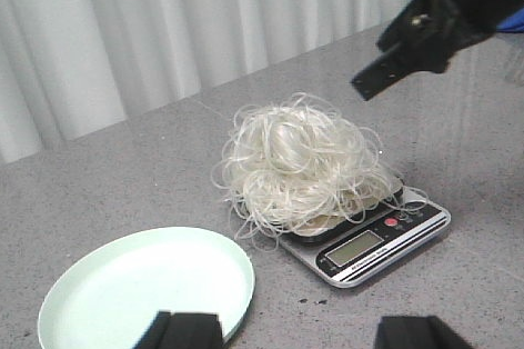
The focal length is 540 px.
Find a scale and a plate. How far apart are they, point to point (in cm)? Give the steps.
Scale: at (351, 252), depth ≈ 48.9 cm
Plate: at (99, 308), depth ≈ 48.3 cm
Difference across the image ≈ 22.9 cm
Depth difference = 48.9 - 48.3 = 0.6 cm
Total distance = √(difference across the image² + depth difference²) = √(22.9² + 0.6²) = 22.9 cm
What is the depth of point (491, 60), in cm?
86.6
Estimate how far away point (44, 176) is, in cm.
69.8
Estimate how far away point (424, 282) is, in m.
0.480
